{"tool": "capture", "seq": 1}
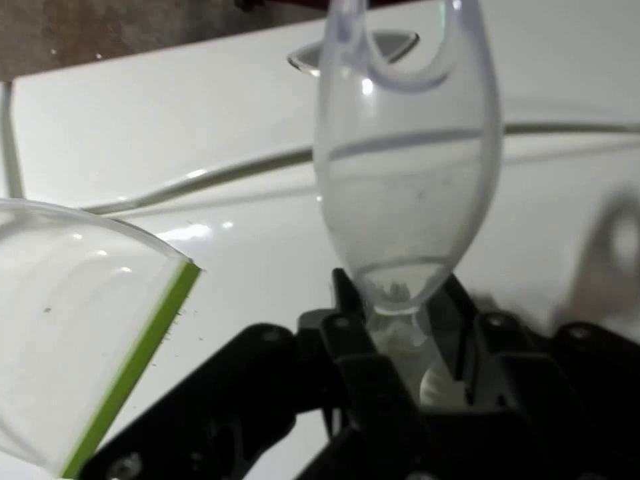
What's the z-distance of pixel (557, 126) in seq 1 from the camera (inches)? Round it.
Close to 13 inches.
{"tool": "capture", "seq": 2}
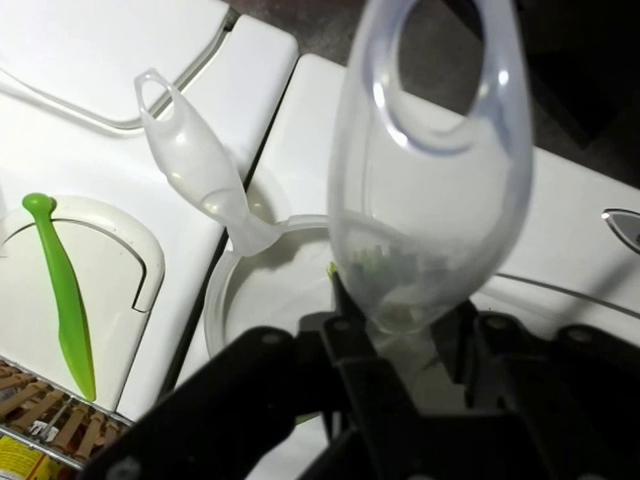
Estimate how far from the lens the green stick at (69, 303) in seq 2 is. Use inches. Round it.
It's 14 inches away.
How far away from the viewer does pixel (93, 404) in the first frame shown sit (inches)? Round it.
Depth: 14 inches.
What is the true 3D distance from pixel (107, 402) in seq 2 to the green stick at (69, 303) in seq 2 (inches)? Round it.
I get 4 inches.
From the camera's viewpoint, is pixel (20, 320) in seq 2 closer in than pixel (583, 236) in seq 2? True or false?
true
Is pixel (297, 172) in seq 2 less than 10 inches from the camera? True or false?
false
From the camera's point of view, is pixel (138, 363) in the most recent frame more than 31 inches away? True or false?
false
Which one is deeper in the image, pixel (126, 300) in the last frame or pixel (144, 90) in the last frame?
It's pixel (126, 300) in the last frame.
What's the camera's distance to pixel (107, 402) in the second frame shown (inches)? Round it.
It's about 16 inches away.
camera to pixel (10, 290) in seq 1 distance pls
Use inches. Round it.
It's 14 inches away.
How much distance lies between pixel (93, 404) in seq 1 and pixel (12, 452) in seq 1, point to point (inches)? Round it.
~3 inches
